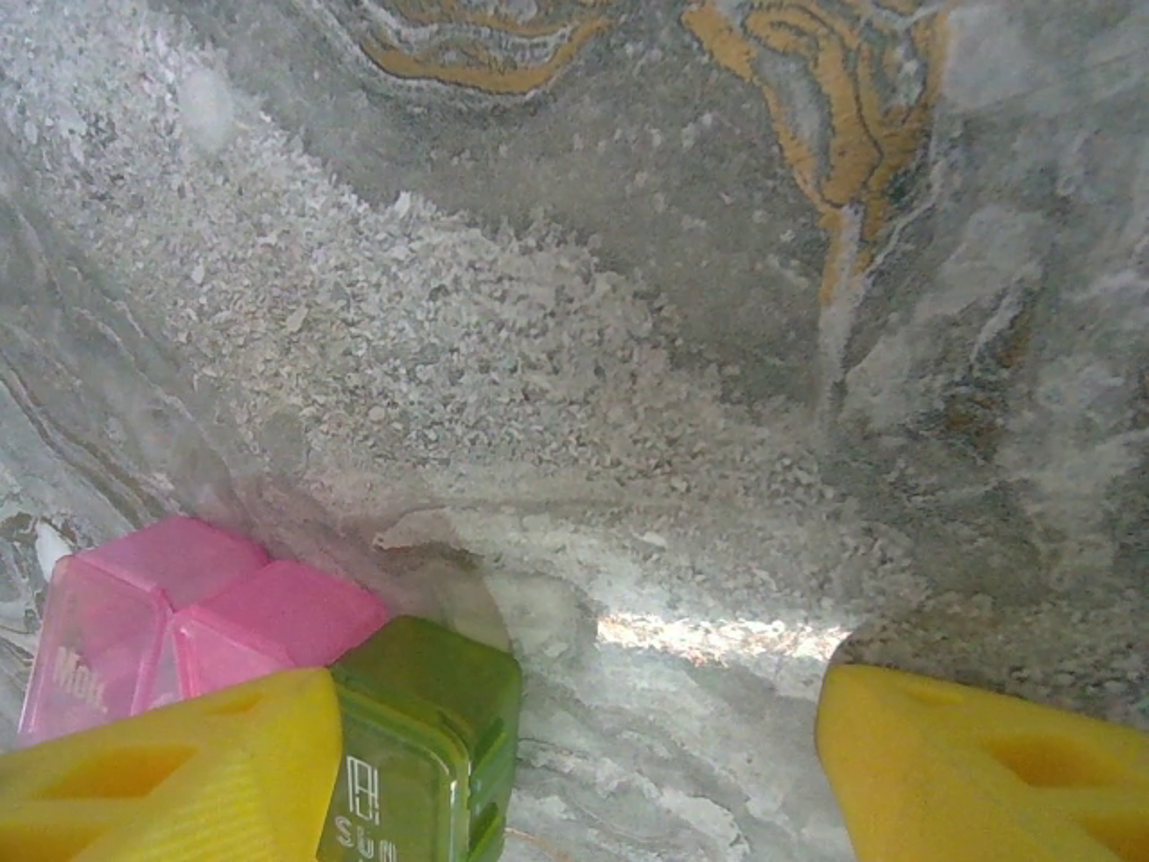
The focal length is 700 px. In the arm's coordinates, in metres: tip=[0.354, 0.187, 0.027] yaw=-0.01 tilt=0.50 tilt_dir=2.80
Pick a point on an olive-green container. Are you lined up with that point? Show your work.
Olive-green container: at (428, 699)
Going straight down, the gripper lands at: (625, 645)
Offset right in the picture ≈ -0.022 m
Offset up in the picture ≈ -0.003 m
Picture right, in the arm's axes = (cos(yaw), sin(yaw)) = (cos(-0.01), sin(-0.01)) = (1.000, -0.010)
Picture up, in the arm's axes = (-sin(yaw), cos(yaw)) = (0.010, 1.000)
Move = offset right · picture right + offset up · picture up = -0.022 · (1.000, -0.010) + (-0.003) · (0.010, 1.000) = (-0.022, -0.003) m
New position = tip + move = (0.354, 0.187) + (-0.022, -0.003) = (0.332, 0.184) m
Distance to move = √((-0.022)² + (-0.003)²) = 0.022 m
Lined up (within 0.02 m)? 0.022 ≥ 0.02, so no
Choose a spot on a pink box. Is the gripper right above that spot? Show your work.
Pink box: at (173, 611)
Going straight down, the gripper lands at: (625, 645)
Offset right in the picture ≈ -0.070 m
Offset up in the picture ≈ 0.001 m
Picture right, in the arm's axes = (cos(yaw), sin(yaw)) = (cos(-0.01), sin(-0.01)) = (1.000, -0.010)
Picture up, in the arm's axes = (-sin(yaw), cos(yaw)) = (0.010, 1.000)
Move = offset right · picture right + offset up · picture up = -0.070 · (1.000, -0.010) + 0.001 · (0.010, 1.000) = (-0.070, 0.002) m
New position = tip + move = (0.354, 0.187) + (-0.070, 0.002) = (0.284, 0.189) m
Distance to move = √((-0.070)² + 0.002²) = 0.070 m
Lined up (within 0.02 m)? 0.070 ≥ 0.02, so no
